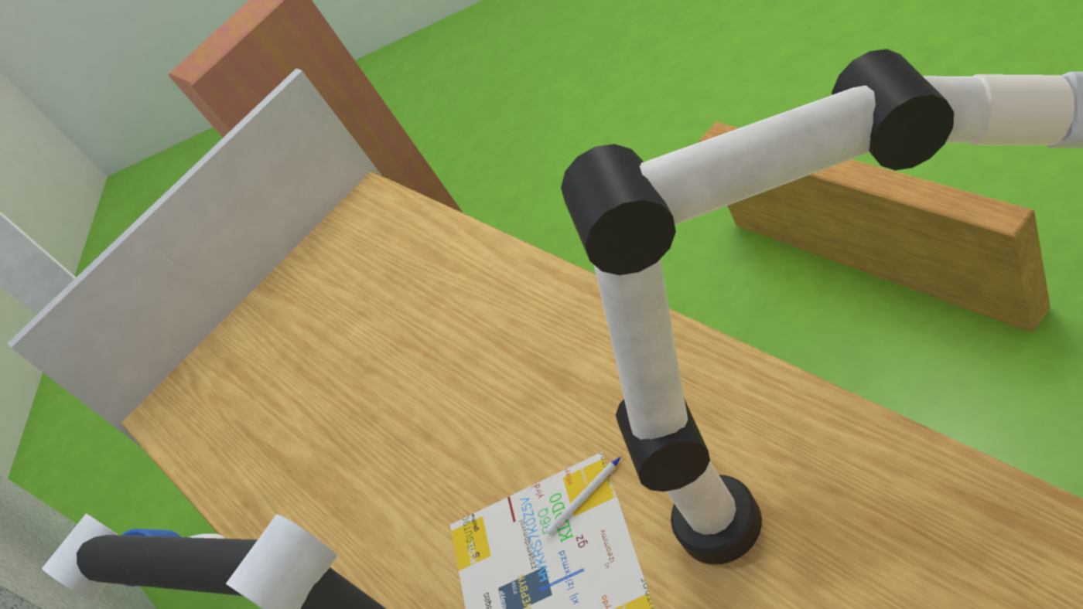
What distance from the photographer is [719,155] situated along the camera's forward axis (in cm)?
83.4

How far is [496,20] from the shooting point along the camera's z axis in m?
3.996

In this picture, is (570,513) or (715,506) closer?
(715,506)

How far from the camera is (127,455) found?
3308 mm

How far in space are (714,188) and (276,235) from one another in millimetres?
1174

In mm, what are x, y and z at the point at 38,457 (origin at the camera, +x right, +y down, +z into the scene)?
(-1665, 506, 3513)

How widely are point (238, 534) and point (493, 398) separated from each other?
1.352 ft

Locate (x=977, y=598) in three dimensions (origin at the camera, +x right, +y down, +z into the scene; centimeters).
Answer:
(41.1, 27.7, 100.1)

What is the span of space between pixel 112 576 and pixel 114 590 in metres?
1.884

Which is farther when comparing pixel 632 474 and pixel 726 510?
pixel 632 474

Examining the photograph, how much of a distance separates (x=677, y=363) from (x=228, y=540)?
412mm

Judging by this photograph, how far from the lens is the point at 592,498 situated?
126.2cm

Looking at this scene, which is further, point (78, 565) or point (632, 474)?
point (632, 474)

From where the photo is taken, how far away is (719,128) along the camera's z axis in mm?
2564

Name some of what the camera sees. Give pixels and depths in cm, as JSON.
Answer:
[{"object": "pen", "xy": [582, 496], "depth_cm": 125.9}]

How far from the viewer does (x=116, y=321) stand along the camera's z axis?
5.605ft

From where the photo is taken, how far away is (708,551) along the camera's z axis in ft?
3.663

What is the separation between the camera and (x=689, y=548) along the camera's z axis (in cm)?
112.9
